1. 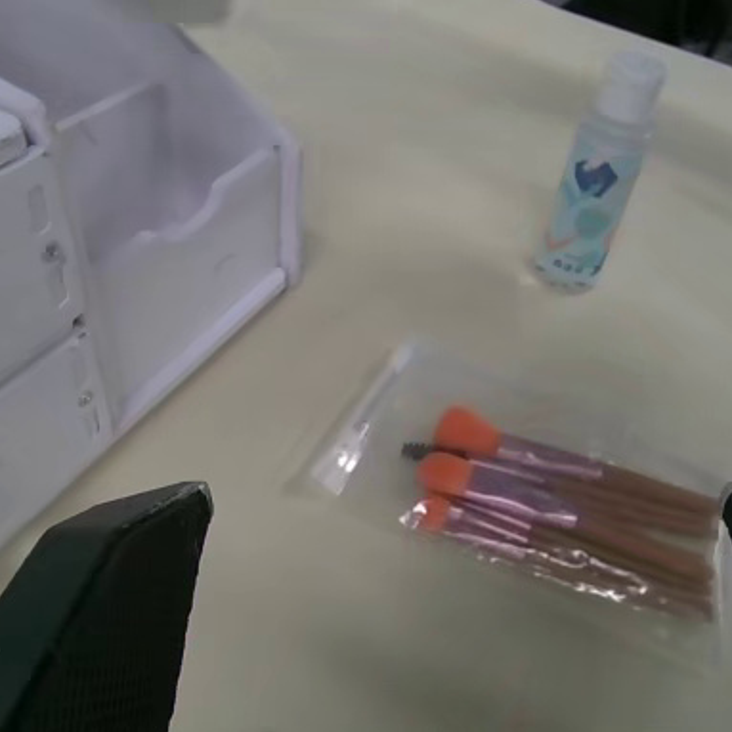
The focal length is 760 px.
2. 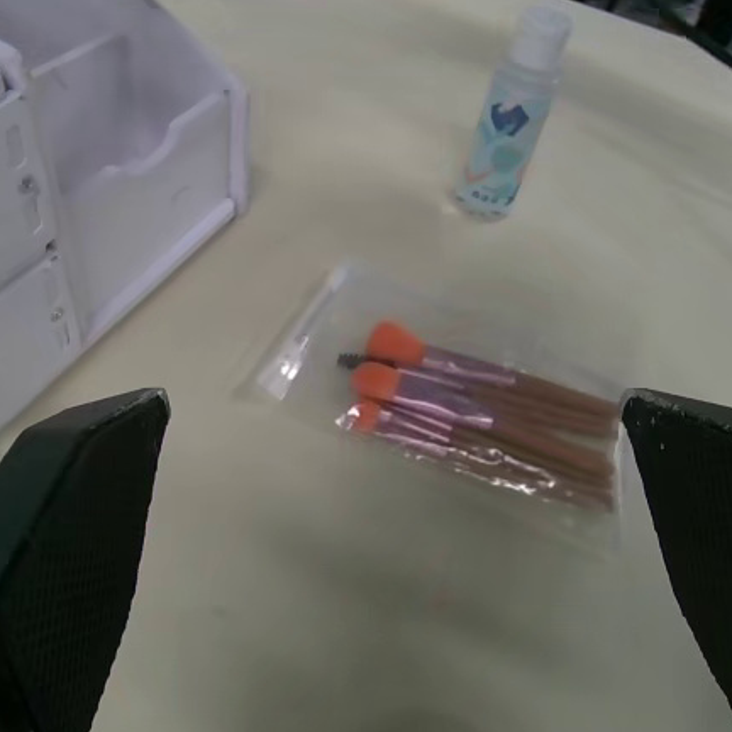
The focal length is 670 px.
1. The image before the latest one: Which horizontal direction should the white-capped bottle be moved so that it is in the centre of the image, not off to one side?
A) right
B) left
B
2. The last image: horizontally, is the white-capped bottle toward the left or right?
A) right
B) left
A
